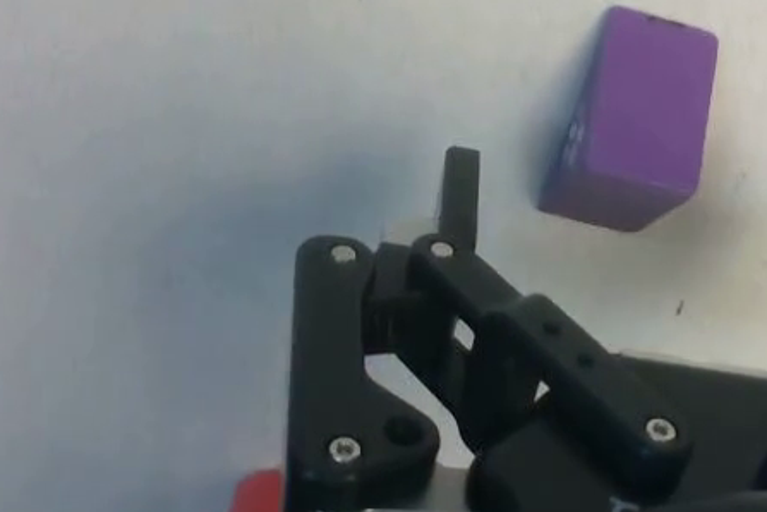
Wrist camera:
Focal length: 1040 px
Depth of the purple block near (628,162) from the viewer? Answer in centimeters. 24.3 cm or so.
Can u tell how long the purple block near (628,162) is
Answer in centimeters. It's 5.5 cm long.
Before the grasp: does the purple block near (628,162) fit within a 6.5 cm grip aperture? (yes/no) Yes
